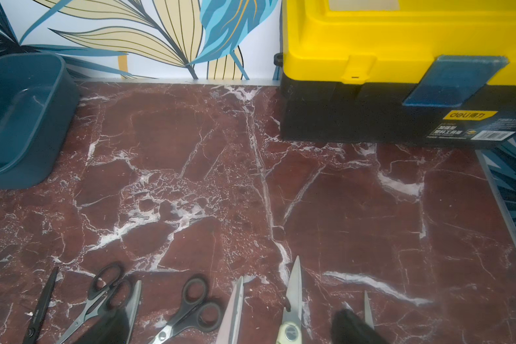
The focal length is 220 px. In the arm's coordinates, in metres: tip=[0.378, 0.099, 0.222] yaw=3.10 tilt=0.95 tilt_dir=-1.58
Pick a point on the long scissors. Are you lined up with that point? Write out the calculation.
Long scissors: at (188, 318)
Spot straight below the gripper: (235, 320)
Gap right in the picture ~ -0.058 m
Gap up in the picture ~ 0.002 m
Picture right, in the arm's axes = (cos(yaw), sin(yaw)) = (cos(3.10), sin(3.10)) = (-0.999, 0.042)
Picture up, in the arm's axes = (-sin(yaw), cos(yaw)) = (-0.042, -0.999)
Move = gap right * picture right + gap up * picture up = -0.058 * (-0.999, 0.042) + 0.002 * (-0.042, -0.999) = (0.058, -0.004) m
Target = tip + move = (0.378, 0.099) + (0.058, -0.004) = (0.436, 0.095) m
Length of the move = sqrt(0.058**2 + (-0.004)**2) = 0.058 m
Lined up (within 0.02 m)? 0.058 >= 0.02, so no
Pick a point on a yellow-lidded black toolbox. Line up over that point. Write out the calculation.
Yellow-lidded black toolbox: at (409, 71)
Spot straight below the gripper: (235, 320)
Gap right in the picture ~ 0.189 m
Gap up in the picture ~ 0.218 m
Picture right, in the arm's axes = (cos(yaw), sin(yaw)) = (cos(3.10), sin(3.10)) = (-0.999, 0.042)
Picture up, in the arm's axes = (-sin(yaw), cos(yaw)) = (-0.042, -0.999)
Move = gap right * picture right + gap up * picture up = 0.189 * (-0.999, 0.042) + 0.218 * (-0.042, -0.999) = (-0.198, -0.210) m
Target = tip + move = (0.378, 0.099) + (-0.198, -0.210) = (0.180, -0.111) m
Length of the move = sqrt((-0.198)**2 + (-0.210)**2) = 0.289 m
Lined up before moving (within 0.02 m)? 0.289 >= 0.02, so no
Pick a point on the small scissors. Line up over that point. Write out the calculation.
Small scissors: at (92, 310)
Spot straight below the gripper: (235, 320)
Gap right in the picture ~ -0.188 m
Gap up in the picture ~ 0.009 m
Picture right, in the arm's axes = (cos(yaw), sin(yaw)) = (cos(3.10), sin(3.10)) = (-0.999, 0.042)
Picture up, in the arm's axes = (-sin(yaw), cos(yaw)) = (-0.042, -0.999)
Move = gap right * picture right + gap up * picture up = -0.188 * (-0.999, 0.042) + 0.009 * (-0.042, -0.999) = (0.187, -0.017) m
Target = tip + move = (0.378, 0.099) + (0.187, -0.017) = (0.565, 0.082) m
Length of the move = sqrt(0.187**2 + (-0.017)**2) = 0.188 m
Lined up before moving (within 0.02 m)? 0.188 >= 0.02, so no
